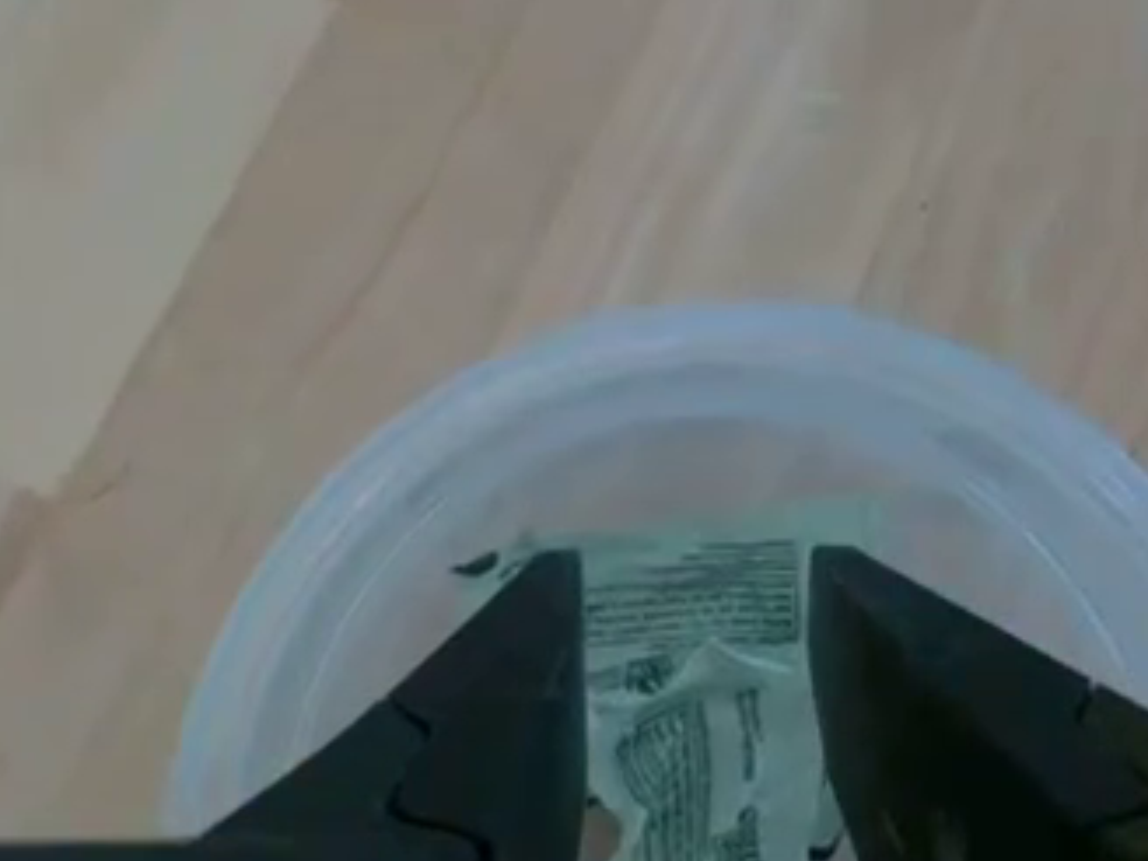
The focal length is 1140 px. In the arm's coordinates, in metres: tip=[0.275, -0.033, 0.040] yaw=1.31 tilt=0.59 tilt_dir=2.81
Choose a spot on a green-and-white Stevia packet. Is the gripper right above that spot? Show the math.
Green-and-white Stevia packet: at (694, 761)
Spot straight below the gripper: (638, 612)
Offset right in the image ≈ 0.005 m
Offset up in the image ≈ -0.018 m
Image right, in the arm's axes = (cos(yaw), sin(yaw)) = (cos(1.31), sin(1.31)) = (0.258, 0.966)
Image up, in the arm's axes = (-sin(yaw), cos(yaw)) = (-0.966, 0.258)
Move = offset right × image right + offset up × image up = 0.005 × (0.258, 0.966) + (-0.018) × (-0.966, 0.258) = (0.019, 0.000) m
New position = tip + move = (0.275, -0.033) + (0.019, 0.000) = (0.294, -0.033) m
Distance to move = √(0.019² + 0.000²) = 0.019 m
Lined up (within 0.02 m)? 0.019 < 0.02, so yes
